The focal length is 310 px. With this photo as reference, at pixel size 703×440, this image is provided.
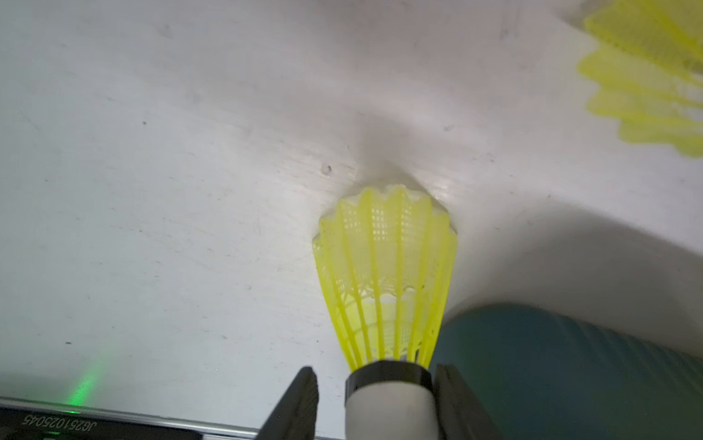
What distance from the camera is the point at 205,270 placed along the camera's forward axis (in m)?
0.152

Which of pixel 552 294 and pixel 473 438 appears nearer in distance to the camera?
pixel 473 438

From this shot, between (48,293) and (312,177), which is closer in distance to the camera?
(312,177)

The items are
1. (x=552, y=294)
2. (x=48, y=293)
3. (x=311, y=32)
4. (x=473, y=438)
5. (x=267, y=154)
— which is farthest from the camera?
(x=48, y=293)

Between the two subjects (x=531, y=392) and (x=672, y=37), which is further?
(x=531, y=392)

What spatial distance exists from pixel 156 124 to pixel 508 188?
0.417 feet

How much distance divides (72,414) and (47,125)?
0.244 metres

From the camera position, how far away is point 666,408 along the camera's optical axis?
0.125 m

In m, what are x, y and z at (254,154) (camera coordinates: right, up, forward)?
(-0.034, 0.022, 0.113)

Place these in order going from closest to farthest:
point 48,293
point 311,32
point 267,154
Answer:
point 311,32, point 267,154, point 48,293

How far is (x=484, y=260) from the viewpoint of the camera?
0.450 ft

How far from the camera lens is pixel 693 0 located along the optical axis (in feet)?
0.241

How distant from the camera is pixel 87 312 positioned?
0.178 meters

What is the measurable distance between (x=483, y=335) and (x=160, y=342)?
0.179 metres

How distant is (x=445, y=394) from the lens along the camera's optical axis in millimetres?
82

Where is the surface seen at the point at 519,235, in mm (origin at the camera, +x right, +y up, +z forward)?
(72, -6, 127)

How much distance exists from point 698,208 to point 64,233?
0.264 metres

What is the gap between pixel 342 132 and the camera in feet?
0.346

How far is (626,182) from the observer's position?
10.8 centimetres

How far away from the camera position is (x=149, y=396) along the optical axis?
0.778 ft

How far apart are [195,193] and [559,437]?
157 mm

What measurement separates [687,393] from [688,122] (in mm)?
129

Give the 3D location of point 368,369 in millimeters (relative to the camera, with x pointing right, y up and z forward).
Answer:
(5, -39, 88)
